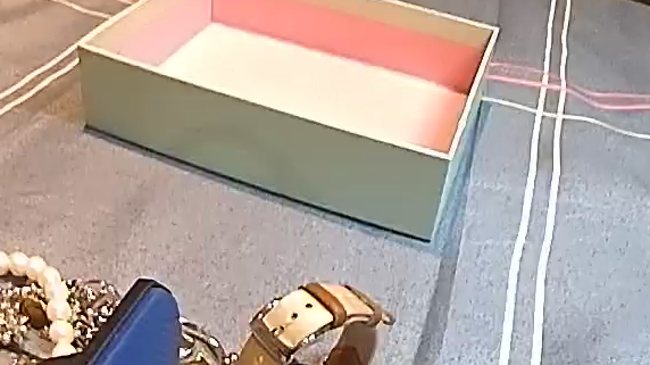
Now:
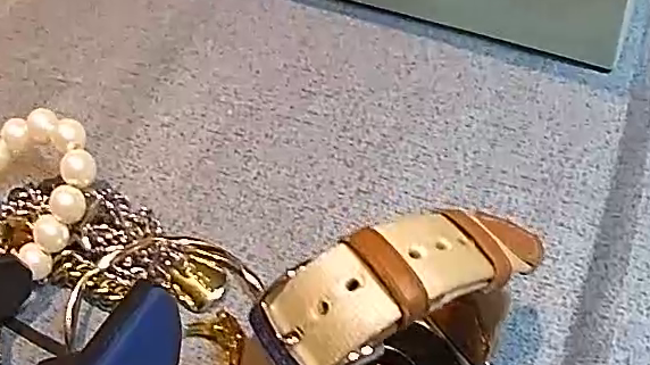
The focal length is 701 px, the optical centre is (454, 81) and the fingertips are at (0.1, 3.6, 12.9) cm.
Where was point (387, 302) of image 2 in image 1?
[326, 315]
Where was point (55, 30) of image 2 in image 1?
[45, 178]
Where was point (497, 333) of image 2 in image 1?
out of view
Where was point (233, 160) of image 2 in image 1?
[192, 276]
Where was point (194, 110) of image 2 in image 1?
[161, 244]
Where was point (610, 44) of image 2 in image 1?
[429, 225]
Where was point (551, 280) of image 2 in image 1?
[396, 353]
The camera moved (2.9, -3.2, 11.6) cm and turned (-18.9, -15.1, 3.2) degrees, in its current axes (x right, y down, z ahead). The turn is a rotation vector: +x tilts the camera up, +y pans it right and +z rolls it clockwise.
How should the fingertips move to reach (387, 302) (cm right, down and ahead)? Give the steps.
Same point in image 1: (326, 315)
Lens distortion: large, but it mostly cancels out here
With the camera's turn undone = (326, 315) rotated by (18.9, 15.1, -3.2) degrees = (522, 75)
Disparity in y = 75 − 302 = -227 px
Pixels from centre = 75 − 81 = -6 px
Depth = (focal length × move down − pixels from centre × move ahead) / disparity = (701 × (-3.2) − (-6) × 11.6) / (-227) = (-2243.2 − (-69.6)) / (-227) = -2173.6 / (-227) = 9.6 cm
Right of the camera = (x − centre x) × depth / focal length = (387 − 454) × 9.6 / 701 = -0.9 cm
Down from the camera = (y − centre y) × depth / focal length = (302 − 81) × 9.6 / 701 = 3.0 cm
From the fingertips = (right, down, depth) − fingertips = (-0.9, 3.0, 9.6) − (0.1, 3.6, 12.9) = (-1.0, -0.6, -3.3) cm
Between the fingers? maybe
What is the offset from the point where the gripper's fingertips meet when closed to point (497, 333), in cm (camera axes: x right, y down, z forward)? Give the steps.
Same point in image 1: out of view, so can't triangulate
Depth by eye ≈ 14.0 cm
Right of the camera ≈ 0.9 cm
Down from the camera ≈ 5.3 cm
From the fingertips = (right, down, depth) − fingertips = (0.9, 5.3, 14.0) − (0.1, 3.6, 12.9) = (0.8, 1.7, 1.1) cm
Between the fingers? no
